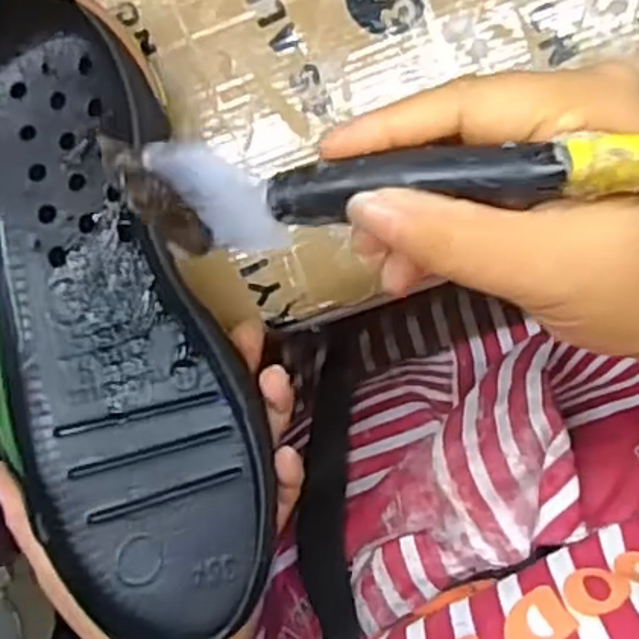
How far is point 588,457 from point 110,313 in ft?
0.685

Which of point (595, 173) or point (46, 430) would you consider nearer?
point (595, 173)

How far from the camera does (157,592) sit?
0.328m

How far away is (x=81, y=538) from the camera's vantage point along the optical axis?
1.122 ft

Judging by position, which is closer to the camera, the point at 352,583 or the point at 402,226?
the point at 402,226

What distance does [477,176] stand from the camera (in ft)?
0.699

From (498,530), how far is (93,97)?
246 millimetres

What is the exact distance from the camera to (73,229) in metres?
0.362

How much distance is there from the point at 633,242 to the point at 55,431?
24.6 centimetres

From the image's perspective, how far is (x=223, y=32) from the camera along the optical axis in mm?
374

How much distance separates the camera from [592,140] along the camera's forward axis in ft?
0.664

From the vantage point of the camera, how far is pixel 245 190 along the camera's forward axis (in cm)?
24.7

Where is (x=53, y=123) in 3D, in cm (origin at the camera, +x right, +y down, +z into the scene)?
(-10.9, -8.1, 36.8)

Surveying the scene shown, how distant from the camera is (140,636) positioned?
1.049ft

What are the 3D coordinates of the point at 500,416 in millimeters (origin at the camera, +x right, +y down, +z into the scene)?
(79, 42, 373)

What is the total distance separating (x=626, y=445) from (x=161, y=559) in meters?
0.195

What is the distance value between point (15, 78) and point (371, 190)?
21.3 cm

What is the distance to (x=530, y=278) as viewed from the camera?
21.3 centimetres

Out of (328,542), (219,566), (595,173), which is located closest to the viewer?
(595,173)

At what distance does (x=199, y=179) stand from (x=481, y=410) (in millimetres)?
189

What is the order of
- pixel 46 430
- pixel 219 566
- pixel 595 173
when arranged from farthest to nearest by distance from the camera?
pixel 46 430
pixel 219 566
pixel 595 173

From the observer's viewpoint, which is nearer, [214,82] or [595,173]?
[595,173]

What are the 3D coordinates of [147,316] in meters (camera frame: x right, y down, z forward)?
(-0.068, -0.001, 0.351)
